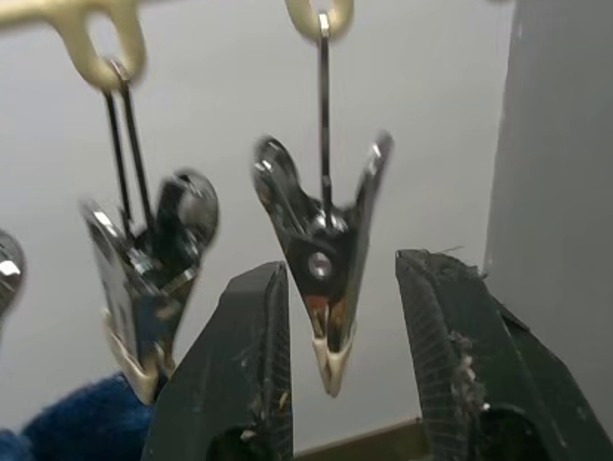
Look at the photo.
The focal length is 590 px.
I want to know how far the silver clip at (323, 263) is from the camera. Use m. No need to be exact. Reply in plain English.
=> The silver clip at (323, 263) lies at roughly 0.16 m from the camera.
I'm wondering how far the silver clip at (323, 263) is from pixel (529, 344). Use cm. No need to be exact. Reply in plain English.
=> A string stretched from pixel (529, 344) to the silver clip at (323, 263) would measure 9 cm.
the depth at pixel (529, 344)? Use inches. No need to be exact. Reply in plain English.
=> From the lens, pixel (529, 344) is about 3 in away.
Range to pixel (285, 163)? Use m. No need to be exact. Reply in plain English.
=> The estimated depth of pixel (285, 163) from the camera is 0.16 m.
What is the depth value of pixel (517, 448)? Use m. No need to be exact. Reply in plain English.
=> In camera coordinates, pixel (517, 448) has a depth of 0.07 m.
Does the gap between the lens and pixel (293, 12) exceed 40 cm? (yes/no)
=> No
